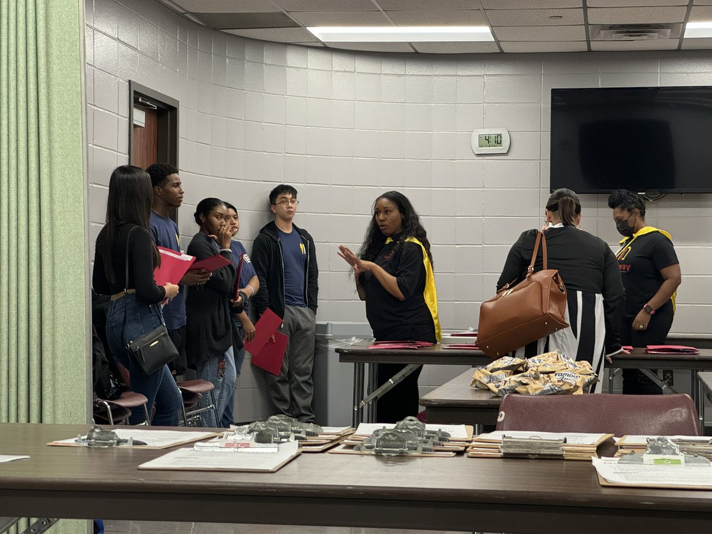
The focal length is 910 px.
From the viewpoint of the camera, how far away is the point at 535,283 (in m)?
3.86

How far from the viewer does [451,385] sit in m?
3.54

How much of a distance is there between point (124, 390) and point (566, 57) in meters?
4.49

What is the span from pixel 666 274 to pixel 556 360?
2.64m

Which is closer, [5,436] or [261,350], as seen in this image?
[5,436]

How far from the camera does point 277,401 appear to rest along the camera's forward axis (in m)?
6.64

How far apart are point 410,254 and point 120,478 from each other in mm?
3218

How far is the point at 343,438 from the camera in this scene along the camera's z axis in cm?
196

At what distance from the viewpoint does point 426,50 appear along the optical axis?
6934mm

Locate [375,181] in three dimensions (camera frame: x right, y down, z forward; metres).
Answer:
(0.15, -0.66, 7.09)

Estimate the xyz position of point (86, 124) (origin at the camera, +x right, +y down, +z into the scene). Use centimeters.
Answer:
(-87, -46, 294)

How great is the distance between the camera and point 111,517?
4.94 ft

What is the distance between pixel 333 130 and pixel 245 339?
190 cm

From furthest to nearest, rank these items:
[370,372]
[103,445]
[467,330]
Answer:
1. [467,330]
2. [370,372]
3. [103,445]

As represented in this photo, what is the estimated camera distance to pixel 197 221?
591 cm

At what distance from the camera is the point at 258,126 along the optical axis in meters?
6.80

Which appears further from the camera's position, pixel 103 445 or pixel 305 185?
pixel 305 185

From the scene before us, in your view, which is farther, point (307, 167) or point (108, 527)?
point (307, 167)

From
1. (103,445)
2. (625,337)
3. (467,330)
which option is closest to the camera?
(103,445)

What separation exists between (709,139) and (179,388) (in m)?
4.38

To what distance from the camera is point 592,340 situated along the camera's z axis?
406cm

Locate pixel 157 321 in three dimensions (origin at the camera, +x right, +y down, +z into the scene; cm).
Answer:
(-86, 24, 397)

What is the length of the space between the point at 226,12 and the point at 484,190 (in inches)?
94.1
